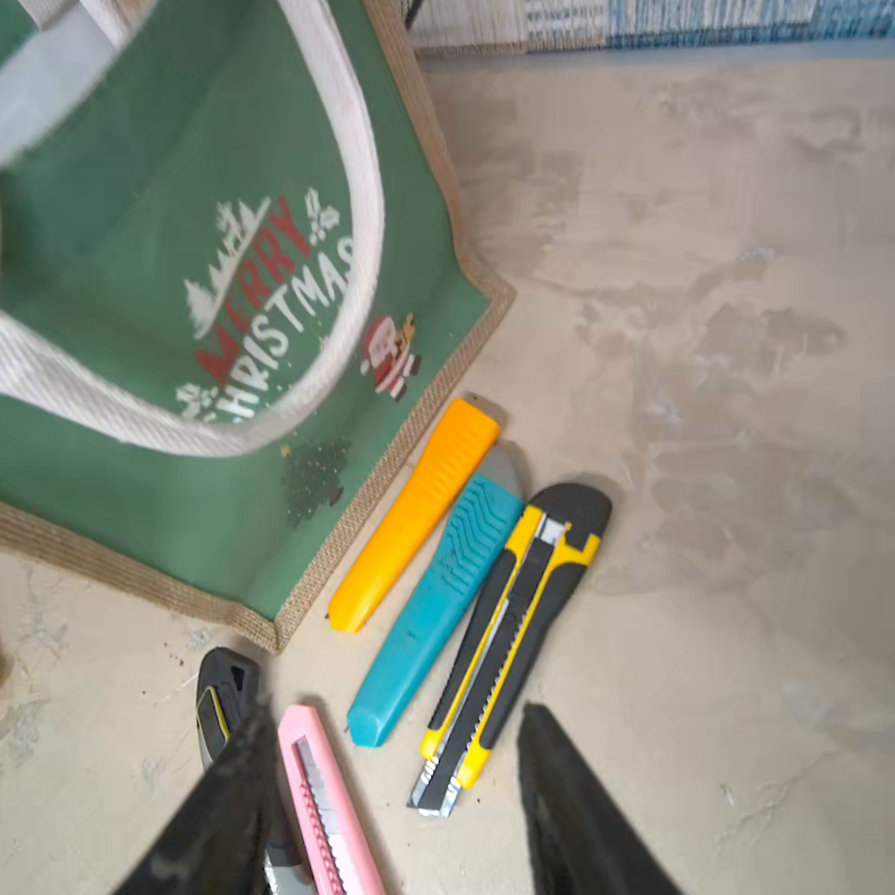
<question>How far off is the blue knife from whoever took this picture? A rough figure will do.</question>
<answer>11 inches.</answer>
